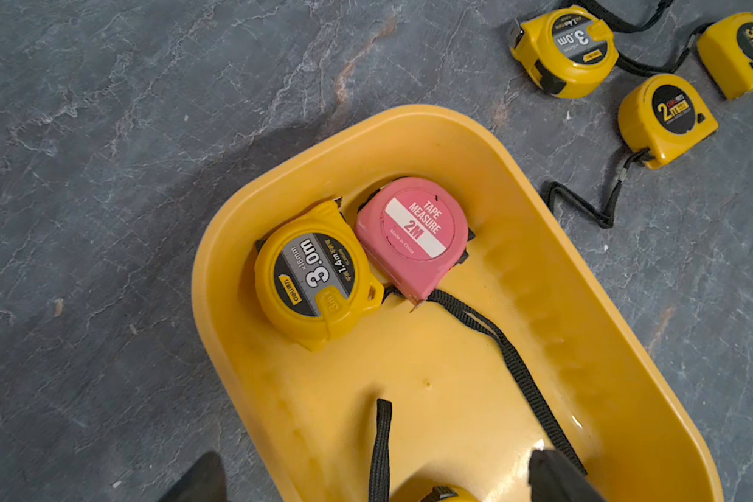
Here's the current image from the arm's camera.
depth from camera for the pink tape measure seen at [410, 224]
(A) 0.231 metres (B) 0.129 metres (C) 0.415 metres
A
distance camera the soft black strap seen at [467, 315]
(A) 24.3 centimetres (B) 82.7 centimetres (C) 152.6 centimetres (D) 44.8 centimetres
A
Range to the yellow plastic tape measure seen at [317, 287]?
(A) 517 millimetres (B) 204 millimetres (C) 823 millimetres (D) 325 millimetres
B
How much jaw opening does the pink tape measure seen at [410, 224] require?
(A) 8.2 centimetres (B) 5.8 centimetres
B
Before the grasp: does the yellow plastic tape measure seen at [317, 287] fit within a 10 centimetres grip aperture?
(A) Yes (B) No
A
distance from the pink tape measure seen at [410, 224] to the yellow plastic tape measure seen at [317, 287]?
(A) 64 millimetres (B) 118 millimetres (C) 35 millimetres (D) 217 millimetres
A
